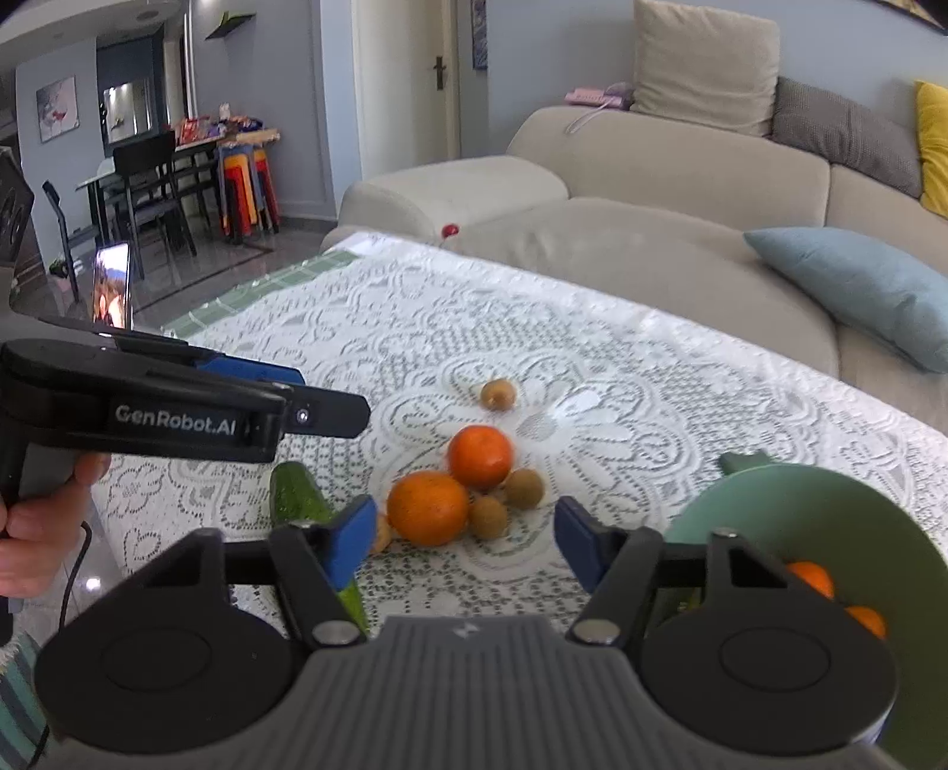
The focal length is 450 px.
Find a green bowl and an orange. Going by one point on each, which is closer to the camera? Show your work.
Green bowl: pixel (824, 517), depth ≈ 17.7 cm
Orange: pixel (426, 506), depth ≈ 24.0 cm
Comparison: 17.7 < 24.0
Closer: green bowl
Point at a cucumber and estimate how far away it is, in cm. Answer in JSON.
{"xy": [297, 498], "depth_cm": 24.2}
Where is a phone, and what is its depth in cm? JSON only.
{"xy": [113, 260], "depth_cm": 36.0}
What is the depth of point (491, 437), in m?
0.284
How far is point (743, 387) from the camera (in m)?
0.381
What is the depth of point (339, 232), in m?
0.923
